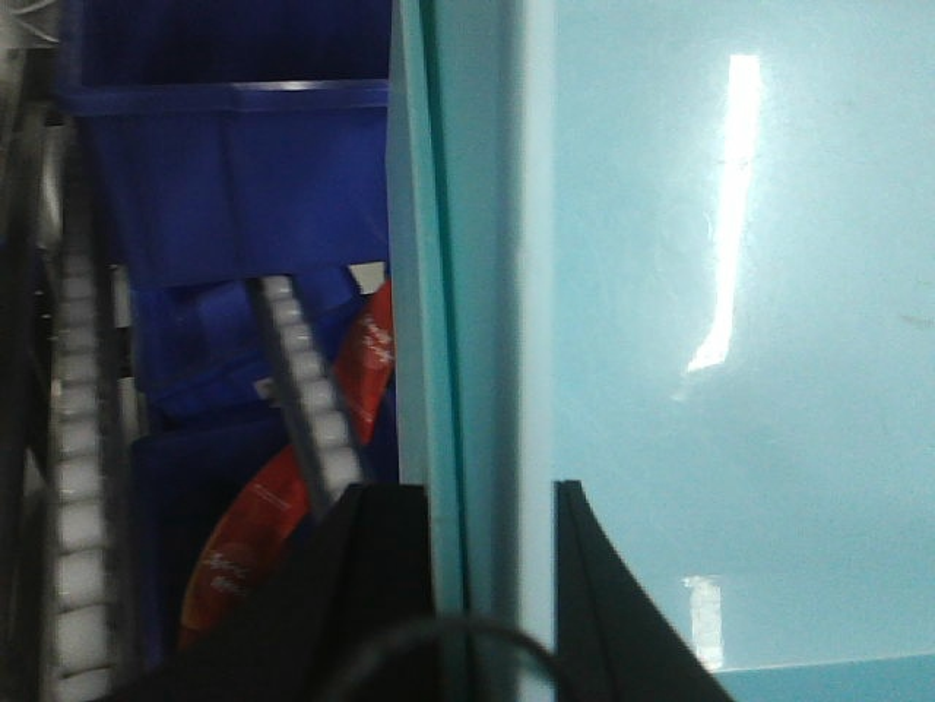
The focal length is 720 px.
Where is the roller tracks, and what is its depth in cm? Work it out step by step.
Pixel: (308, 397)
Edge pixels: (278, 402), (336, 382)
Apparent size = √((336 − 278)² + (402 − 382)²) = 61 px
Physical size ≈ 4.5 cm
Distance from the camera = focal length × physical size ÷ apparent size = 720 × 4.5 ÷ 61 = 53.1 cm
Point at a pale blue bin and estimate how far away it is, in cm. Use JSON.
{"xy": [701, 293], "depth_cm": 18.0}
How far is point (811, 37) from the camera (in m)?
0.196
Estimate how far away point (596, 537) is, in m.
0.091
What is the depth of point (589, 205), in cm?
17.5
